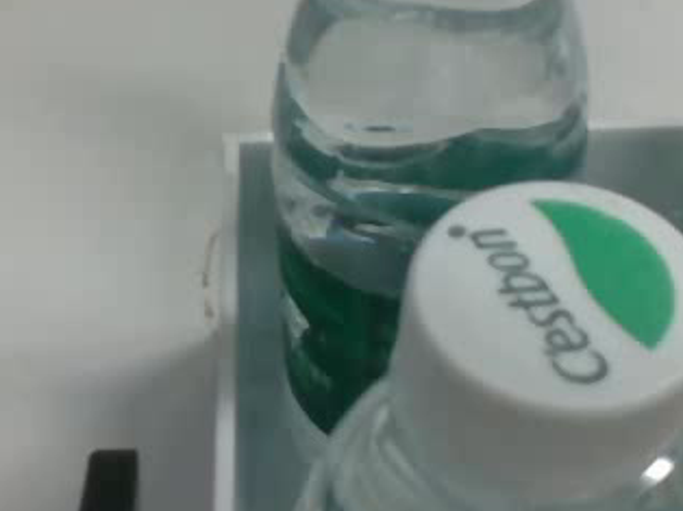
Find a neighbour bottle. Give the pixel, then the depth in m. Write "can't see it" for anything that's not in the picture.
(433, 125), 0.229 m
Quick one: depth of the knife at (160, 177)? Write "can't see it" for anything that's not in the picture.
can't see it
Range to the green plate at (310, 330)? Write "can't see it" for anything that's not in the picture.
can't see it
